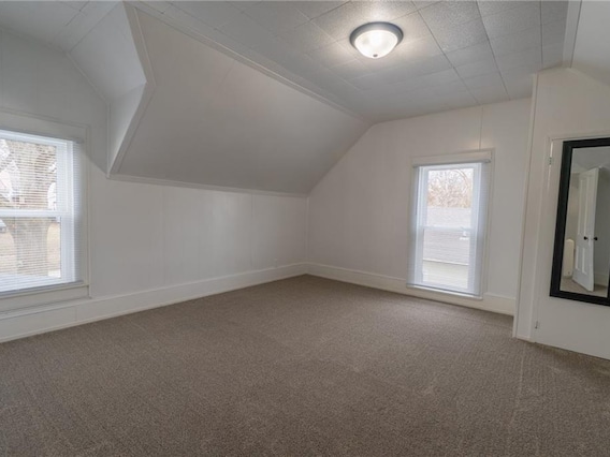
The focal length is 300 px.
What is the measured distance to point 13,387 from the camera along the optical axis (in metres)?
2.15

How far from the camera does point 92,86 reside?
10.6 ft

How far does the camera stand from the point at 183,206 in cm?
410

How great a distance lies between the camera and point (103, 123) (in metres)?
3.31

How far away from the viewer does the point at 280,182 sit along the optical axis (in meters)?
5.11

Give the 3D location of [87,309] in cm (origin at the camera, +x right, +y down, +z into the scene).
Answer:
(-226, 85, 329)

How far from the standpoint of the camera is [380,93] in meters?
3.63

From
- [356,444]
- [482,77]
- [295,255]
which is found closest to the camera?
[356,444]

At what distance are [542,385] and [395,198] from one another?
300 cm

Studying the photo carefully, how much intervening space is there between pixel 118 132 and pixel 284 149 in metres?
2.01

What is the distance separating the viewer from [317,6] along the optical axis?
214cm

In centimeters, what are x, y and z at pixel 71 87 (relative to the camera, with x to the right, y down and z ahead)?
(-229, -139, 311)

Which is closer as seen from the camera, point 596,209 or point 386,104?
point 596,209

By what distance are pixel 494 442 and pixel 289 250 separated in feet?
14.0

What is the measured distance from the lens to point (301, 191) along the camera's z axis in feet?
18.5

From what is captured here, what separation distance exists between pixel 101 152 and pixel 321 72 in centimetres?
247

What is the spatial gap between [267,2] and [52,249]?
3024mm

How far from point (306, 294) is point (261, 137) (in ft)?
7.51

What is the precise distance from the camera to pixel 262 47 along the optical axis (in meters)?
2.72

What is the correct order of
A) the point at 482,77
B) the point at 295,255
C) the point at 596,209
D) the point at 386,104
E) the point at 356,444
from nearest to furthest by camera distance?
the point at 356,444 → the point at 596,209 → the point at 482,77 → the point at 386,104 → the point at 295,255

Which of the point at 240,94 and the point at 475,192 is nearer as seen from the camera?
the point at 240,94

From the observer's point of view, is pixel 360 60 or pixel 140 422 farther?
pixel 360 60

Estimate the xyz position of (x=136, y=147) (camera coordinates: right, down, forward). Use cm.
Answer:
(-175, -85, 326)
